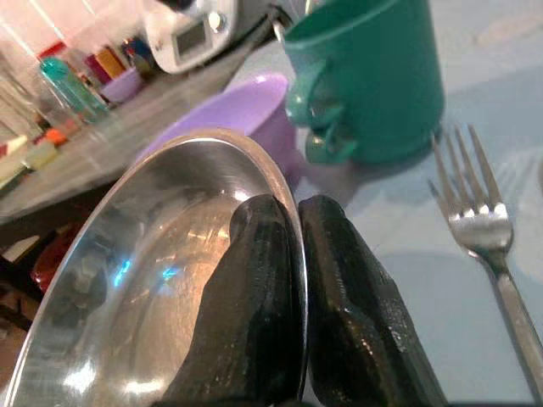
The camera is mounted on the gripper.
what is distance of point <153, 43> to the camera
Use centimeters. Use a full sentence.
Along the camera's viewing axis, point <153, 43> is 83.3cm out.

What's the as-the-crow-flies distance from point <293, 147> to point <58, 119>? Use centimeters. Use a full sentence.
Taking depth into account, point <293, 147> and point <58, 119> are 96.0cm apart.

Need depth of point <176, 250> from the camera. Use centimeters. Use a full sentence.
From the viewpoint of this photo, point <176, 250> is 17.0cm away.

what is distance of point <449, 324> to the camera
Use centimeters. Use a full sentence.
The camera sees point <449, 324> at a depth of 12.3cm.

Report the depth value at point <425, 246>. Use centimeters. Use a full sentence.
In camera coordinates, point <425, 246> has a depth of 15.1cm.

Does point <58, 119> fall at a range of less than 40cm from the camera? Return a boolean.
false

